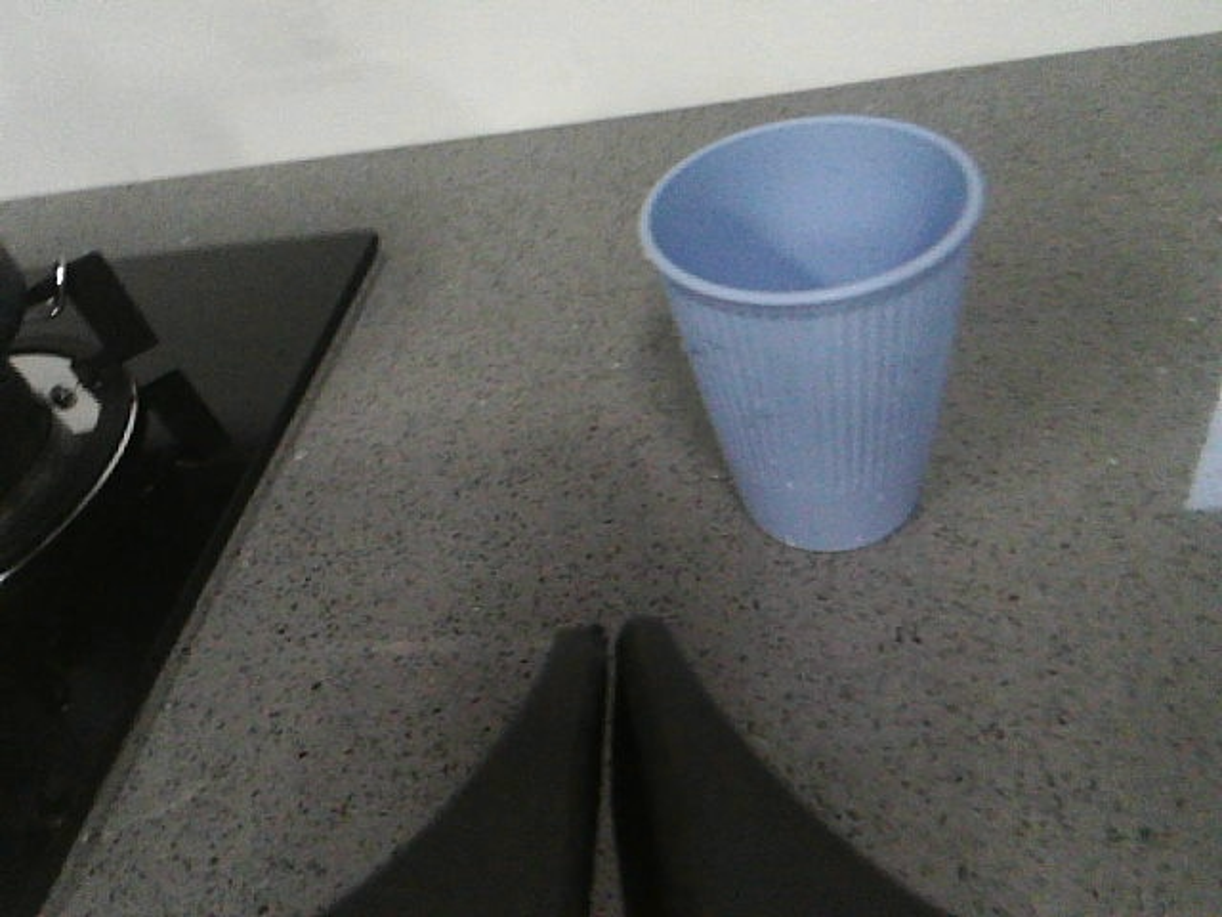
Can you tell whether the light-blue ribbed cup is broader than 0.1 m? Nope
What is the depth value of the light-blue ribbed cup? About 0.275 m.
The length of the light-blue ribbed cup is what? 0.114 m end to end.
